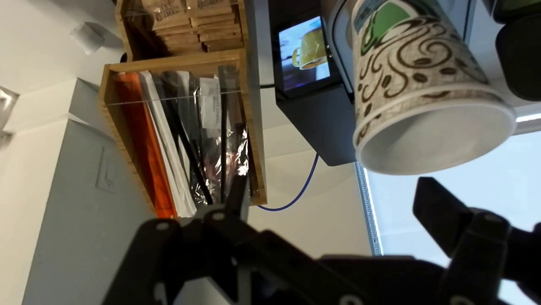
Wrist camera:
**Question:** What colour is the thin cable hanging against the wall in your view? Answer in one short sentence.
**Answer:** The thin cable is blue.

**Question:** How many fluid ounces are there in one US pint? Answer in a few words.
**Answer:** 16 fluid ounces

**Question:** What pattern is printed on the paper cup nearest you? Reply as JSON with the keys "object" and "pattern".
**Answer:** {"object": "paper cup", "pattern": "dark brown swirls"}

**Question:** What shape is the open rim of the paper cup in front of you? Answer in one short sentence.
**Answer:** The cup's open rim is round.

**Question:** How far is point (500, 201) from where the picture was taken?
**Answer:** The depth is 86.5 cm.

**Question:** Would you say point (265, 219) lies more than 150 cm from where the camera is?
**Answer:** no

